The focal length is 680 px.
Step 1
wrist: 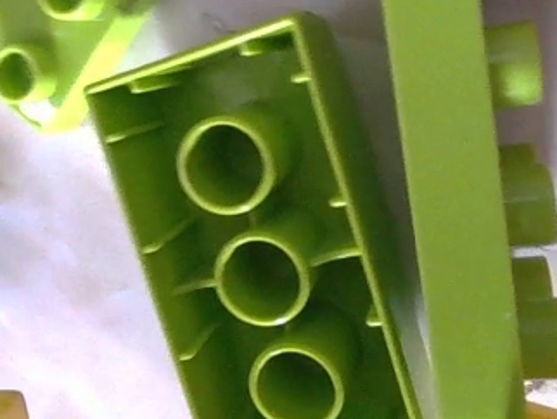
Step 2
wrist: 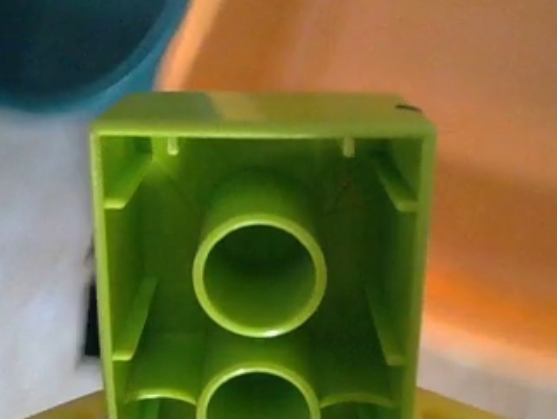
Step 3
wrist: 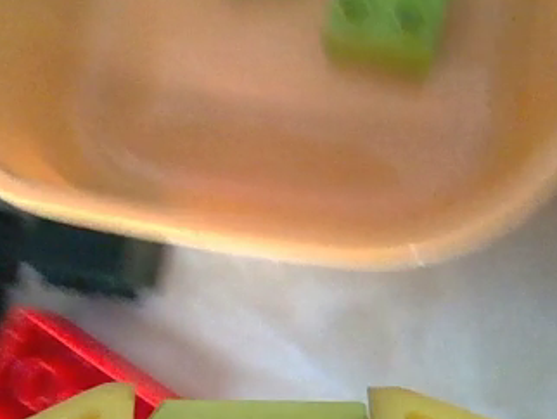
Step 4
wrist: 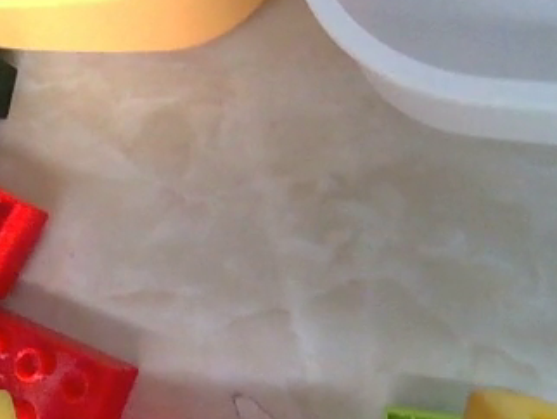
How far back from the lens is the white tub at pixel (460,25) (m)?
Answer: It's 0.211 meters away.
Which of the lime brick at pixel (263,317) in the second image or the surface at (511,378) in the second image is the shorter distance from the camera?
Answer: The lime brick at pixel (263,317) in the second image, I think.
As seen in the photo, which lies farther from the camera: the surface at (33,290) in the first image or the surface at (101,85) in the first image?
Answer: That would be the surface at (33,290) in the first image.
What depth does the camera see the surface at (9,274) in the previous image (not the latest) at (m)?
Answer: Maybe 0.210 meters.
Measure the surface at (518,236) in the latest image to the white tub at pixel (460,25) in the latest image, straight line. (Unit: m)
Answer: Roughly 0.067 meters in a straight line.
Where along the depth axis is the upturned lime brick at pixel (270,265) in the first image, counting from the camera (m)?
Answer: Estimated at 0.108 meters.
